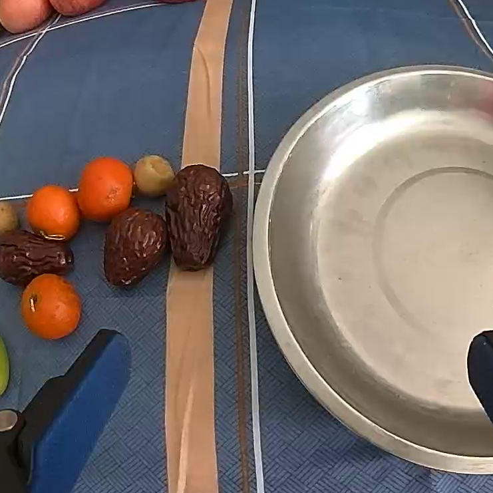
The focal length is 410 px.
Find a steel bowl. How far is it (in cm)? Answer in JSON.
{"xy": [432, 206], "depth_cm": 22.3}
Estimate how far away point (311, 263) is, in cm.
20.6
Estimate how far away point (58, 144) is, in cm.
26.1
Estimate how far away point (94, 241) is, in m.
0.223
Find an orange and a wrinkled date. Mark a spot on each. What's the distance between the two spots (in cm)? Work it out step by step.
Orange: at (48, 299), depth: about 17.8 cm
Wrinkled date: at (199, 197), depth: about 20.1 cm
Offset in the image plane: about 9.3 cm
Depth offset = 20.1 - 17.8 = 2.3 cm
Distance = sqrt(offset in the image plane^2 + depth offset^2) = sqrt(9.3^2 + 2.3^2) = 9.6 cm
